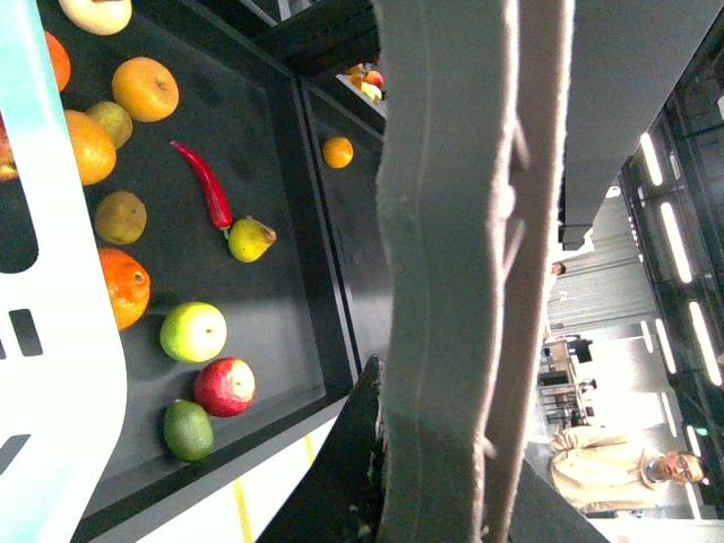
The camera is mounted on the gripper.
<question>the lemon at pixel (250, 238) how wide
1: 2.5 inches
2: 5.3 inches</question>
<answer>1</answer>
